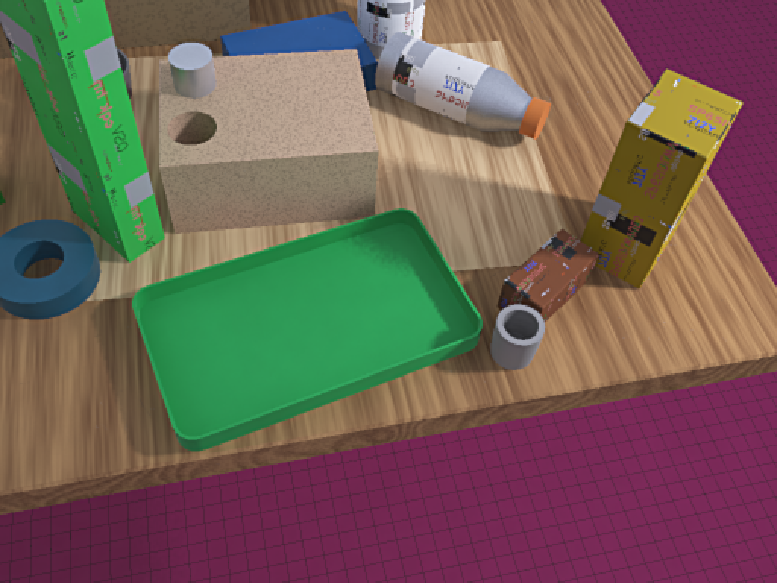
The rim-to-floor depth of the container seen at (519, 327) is 2.5cm.
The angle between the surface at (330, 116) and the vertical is 90°.
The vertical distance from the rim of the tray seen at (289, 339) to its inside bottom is 1.5cm.
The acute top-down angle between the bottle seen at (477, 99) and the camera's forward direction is 66°.
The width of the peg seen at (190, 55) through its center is 3.0cm.
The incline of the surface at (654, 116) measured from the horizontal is 0°.
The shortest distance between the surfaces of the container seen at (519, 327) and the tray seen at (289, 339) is 0.8cm.
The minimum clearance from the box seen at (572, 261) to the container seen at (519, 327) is 0.5cm.
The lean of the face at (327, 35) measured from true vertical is 90°.
